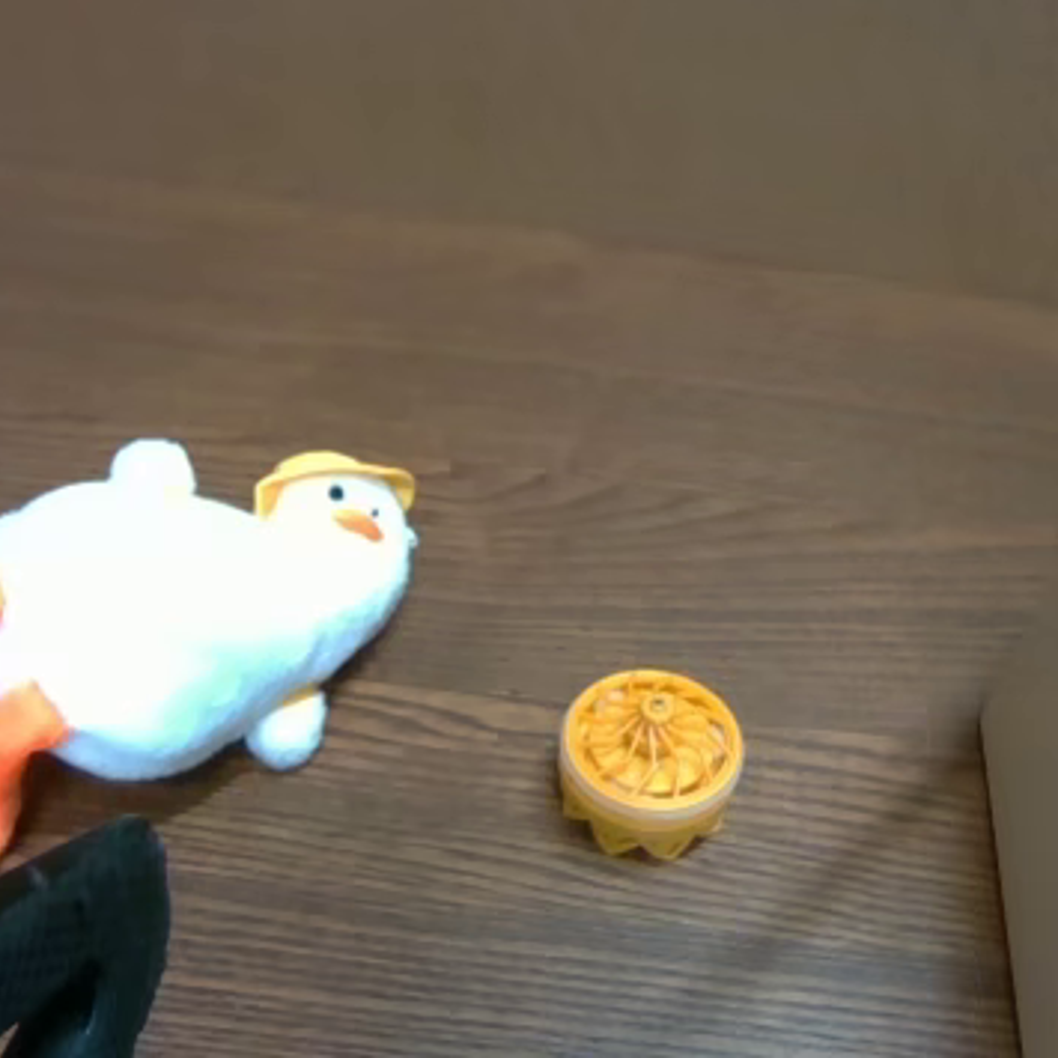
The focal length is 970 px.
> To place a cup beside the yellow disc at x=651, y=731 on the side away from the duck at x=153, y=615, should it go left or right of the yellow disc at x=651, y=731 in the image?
Right
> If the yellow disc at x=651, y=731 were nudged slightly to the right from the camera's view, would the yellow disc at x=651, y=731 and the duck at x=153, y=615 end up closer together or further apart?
Further apart
